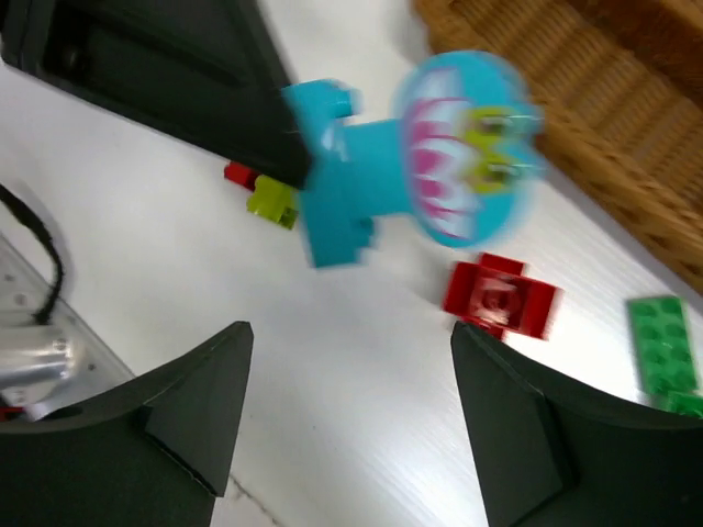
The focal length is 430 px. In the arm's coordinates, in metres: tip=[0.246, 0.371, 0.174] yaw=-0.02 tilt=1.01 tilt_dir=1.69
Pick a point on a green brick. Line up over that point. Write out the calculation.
Green brick: pixel (657, 318)
Spot straight below the gripper: (406, 330)
Error right in the picture ≈ 0.173 m
Error up in the picture ≈ 0.006 m
Picture right, in the arm's axes = (cos(yaw), sin(yaw)) = (cos(-0.02), sin(-0.02)) = (1.000, -0.020)
Picture up, in the arm's axes = (-sin(yaw), cos(yaw)) = (0.020, 1.000)
Move = error right × picture right + error up × picture up = 0.173 × (1.000, -0.020) + 0.006 × (0.020, 1.000) = (0.173, 0.003) m
Target = tip + move = (0.246, 0.371) + (0.173, 0.003) = (0.419, 0.374) m
Distance to move = √(0.173² + 0.003²) = 0.173 m
Lined up before the move (within 0.02 m)? 0.173 ≥ 0.02, so no
